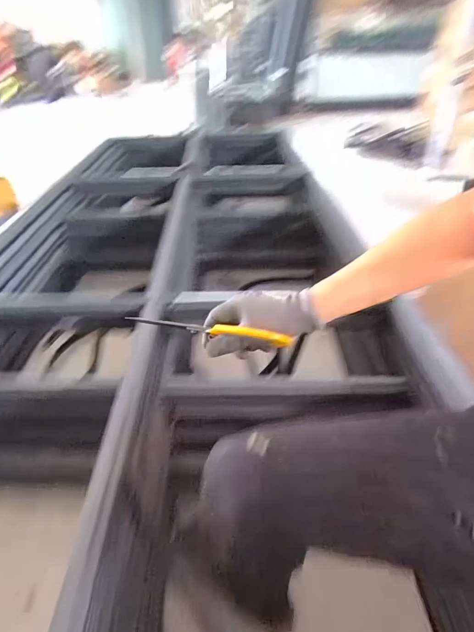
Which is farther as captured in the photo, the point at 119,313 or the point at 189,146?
the point at 189,146

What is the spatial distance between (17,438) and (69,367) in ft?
1.387

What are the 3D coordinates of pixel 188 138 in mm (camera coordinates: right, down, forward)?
(-350, -1246, 2549)

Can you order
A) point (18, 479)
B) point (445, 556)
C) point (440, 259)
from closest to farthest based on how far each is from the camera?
point (445, 556)
point (440, 259)
point (18, 479)

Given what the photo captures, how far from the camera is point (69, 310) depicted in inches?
32.90

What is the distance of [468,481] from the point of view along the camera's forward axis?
0.336m

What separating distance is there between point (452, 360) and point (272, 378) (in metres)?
0.994

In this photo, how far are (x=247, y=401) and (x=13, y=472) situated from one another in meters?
0.589

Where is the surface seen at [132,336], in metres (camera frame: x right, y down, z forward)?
(-0.264, 0.050, 0.874)

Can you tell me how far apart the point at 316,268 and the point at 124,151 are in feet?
5.500

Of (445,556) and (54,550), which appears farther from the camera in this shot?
(54,550)

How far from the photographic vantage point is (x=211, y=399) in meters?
0.737

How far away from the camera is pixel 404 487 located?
0.336m

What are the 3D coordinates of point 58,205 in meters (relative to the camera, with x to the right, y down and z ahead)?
(-0.749, -0.463, 1.463)

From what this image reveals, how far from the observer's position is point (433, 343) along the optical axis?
142.9cm

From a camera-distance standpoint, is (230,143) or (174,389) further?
(230,143)

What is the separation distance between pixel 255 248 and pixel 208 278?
0.803 feet

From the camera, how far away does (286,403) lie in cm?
75.0

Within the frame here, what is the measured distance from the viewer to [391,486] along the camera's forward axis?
339 mm

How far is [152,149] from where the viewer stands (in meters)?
2.513

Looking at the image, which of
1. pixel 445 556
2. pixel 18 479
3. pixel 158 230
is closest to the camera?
pixel 445 556

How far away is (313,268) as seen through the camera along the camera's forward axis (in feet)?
5.550

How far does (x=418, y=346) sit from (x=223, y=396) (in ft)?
3.367
